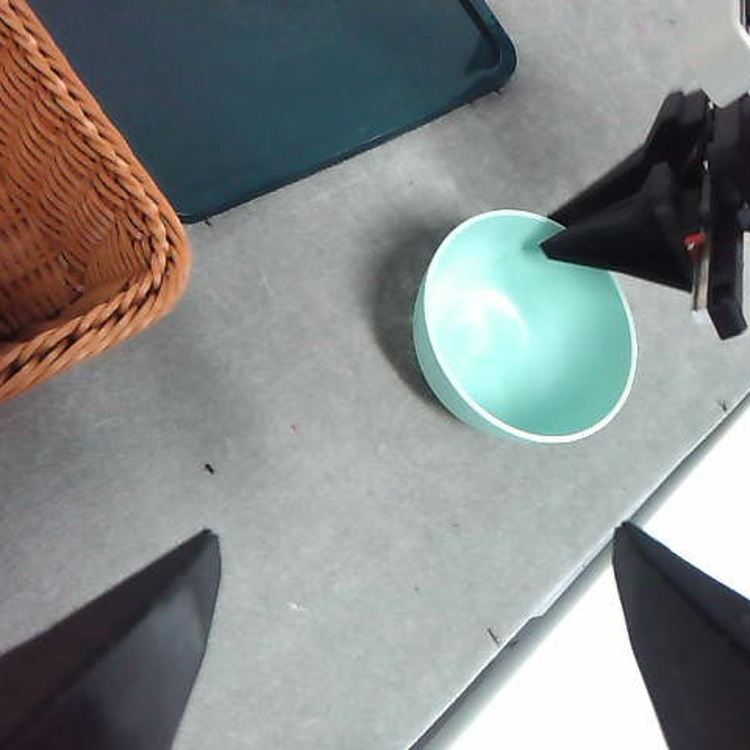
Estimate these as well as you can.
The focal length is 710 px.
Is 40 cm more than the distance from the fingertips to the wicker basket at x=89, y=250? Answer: yes
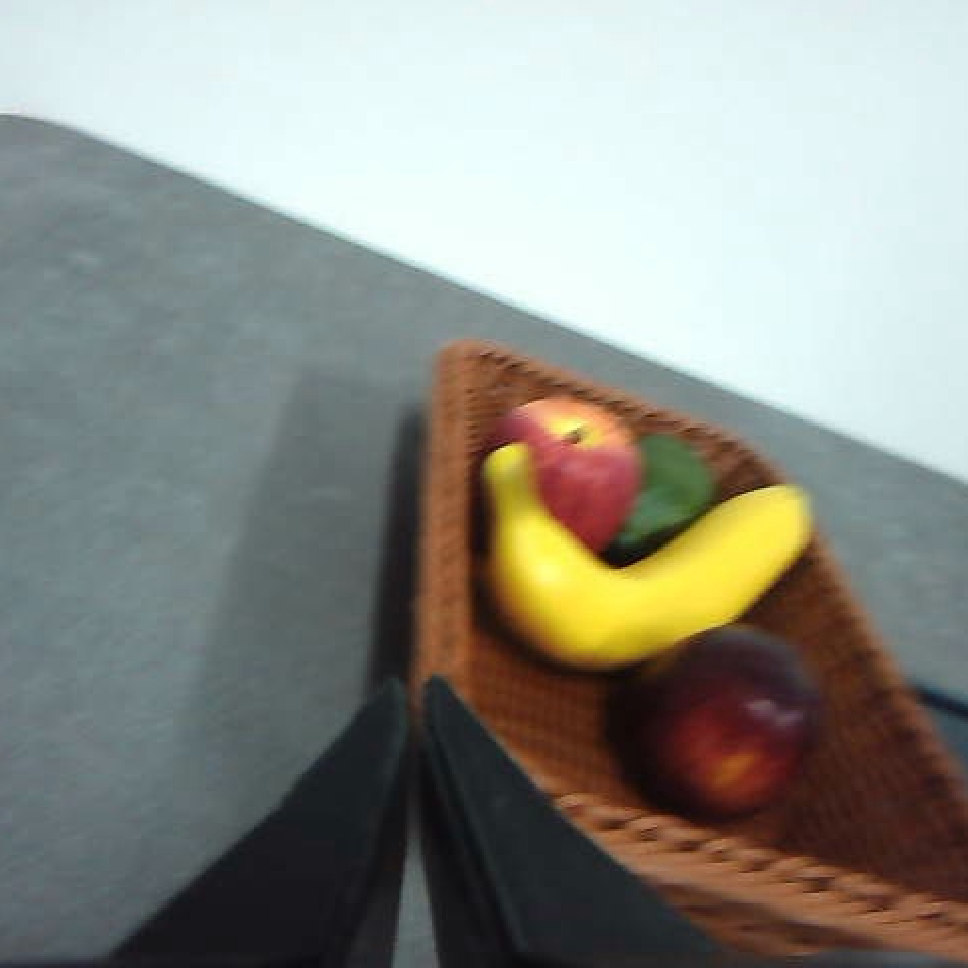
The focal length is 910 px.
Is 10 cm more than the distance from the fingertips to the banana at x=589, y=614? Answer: no
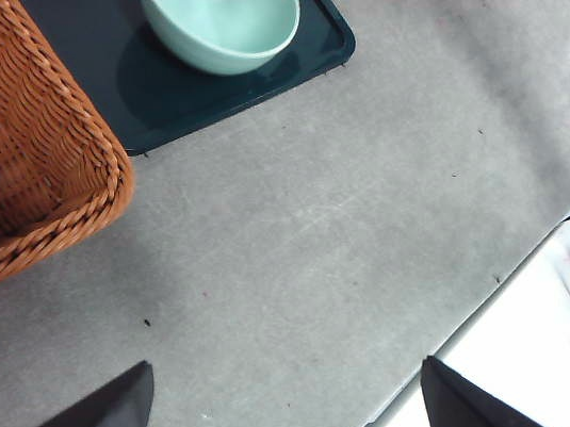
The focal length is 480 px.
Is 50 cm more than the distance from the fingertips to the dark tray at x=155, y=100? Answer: yes
